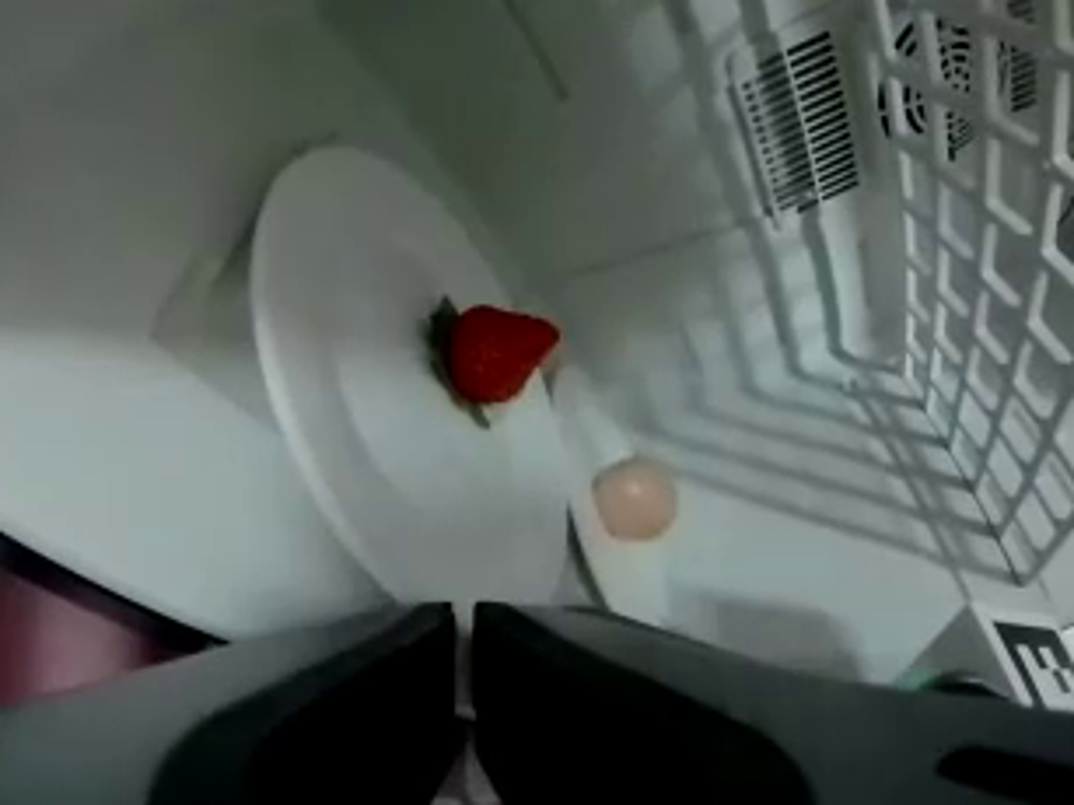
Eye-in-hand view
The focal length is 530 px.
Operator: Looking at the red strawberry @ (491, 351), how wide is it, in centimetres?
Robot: 3.1
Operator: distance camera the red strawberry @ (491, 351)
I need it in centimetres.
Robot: 15.9
